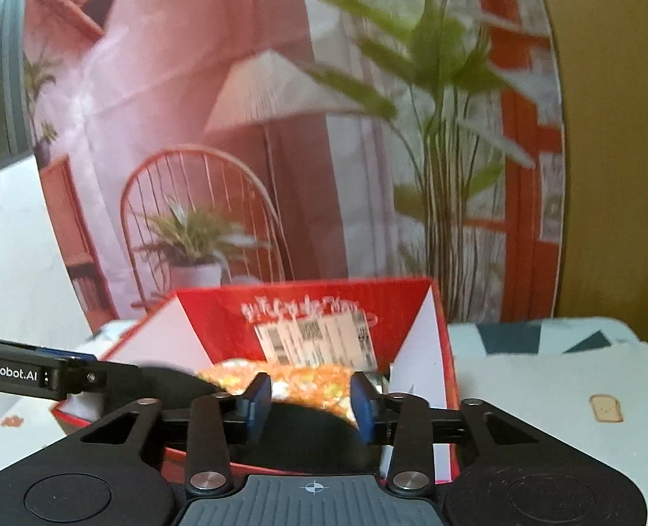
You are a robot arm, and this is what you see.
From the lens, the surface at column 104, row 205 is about 28 in away.
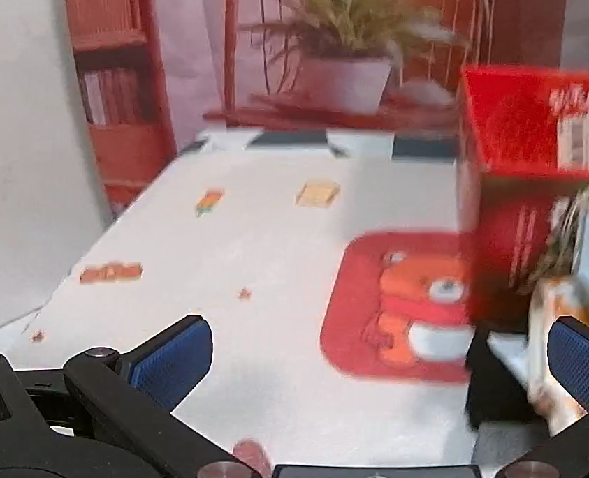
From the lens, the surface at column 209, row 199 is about 22 in away.
